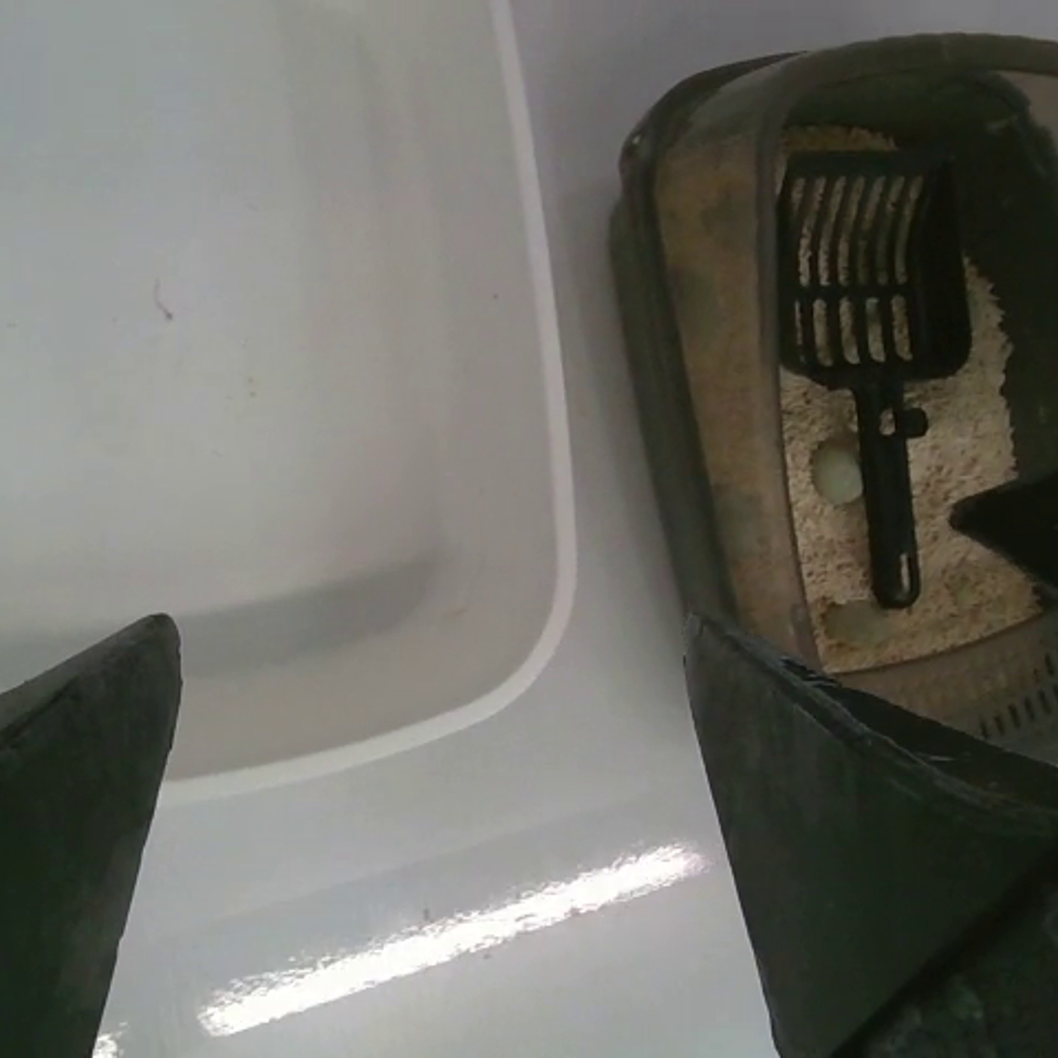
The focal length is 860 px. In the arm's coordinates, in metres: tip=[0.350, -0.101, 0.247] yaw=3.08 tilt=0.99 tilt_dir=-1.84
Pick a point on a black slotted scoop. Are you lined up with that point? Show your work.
Black slotted scoop: pixel (873, 309)
Where the gripper would land if lowered straight down: (278, 619)
Gap right in the picture ≈ 0.303 m
Gap up in the picture ≈ 0.156 m
Picture right, in the arm's axes = (cos(yaw), sin(yaw)) = (cos(3.08), sin(3.08)) = (-0.998, 0.062)
Picture up, in the arm's axes = (-sin(yaw), cos(yaw)) = (-0.062, -0.998)
Move = gap right * picture right + gap up * picture up = 0.303 * (-0.998, 0.062) + 0.156 * (-0.062, -0.998) = (-0.312, -0.137) m
New position = tip + move = (0.350, -0.101) + (-0.312, -0.137) = (0.038, -0.238) m
Distance to move = sqrt((-0.312)^2 + (-0.137)^2) = 0.341 m
Lined up (within 0.02 m)? 0.341 >= 0.02, so no
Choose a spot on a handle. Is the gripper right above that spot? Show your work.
Handle: pixel (889, 424)
Where the gripper would land if lowered straight down: (278, 619)
Gap right in the picture ≈ 0.308 m
Gap up in the picture ≈ 0.095 m
Picture right, in the arm's axes = (cos(yaw), sin(yaw)) = (cos(3.08), sin(3.08)) = (-0.998, 0.062)
Picture up, in the arm's axes = (-sin(yaw), cos(yaw)) = (-0.062, -0.998)
Move = gap right * picture right + gap up * picture up = 0.308 * (-0.998, 0.062) + 0.095 * (-0.062, -0.998) = (-0.313, -0.076) m
New position = tip + move = (0.350, -0.101) + (-0.313, -0.076) = (0.037, -0.177) m
Distance to move = sqrt((-0.313)^2 + (-0.076)^2) = 0.322 m
Lined up (within 0.02 m)? 0.322 >= 0.02, so no
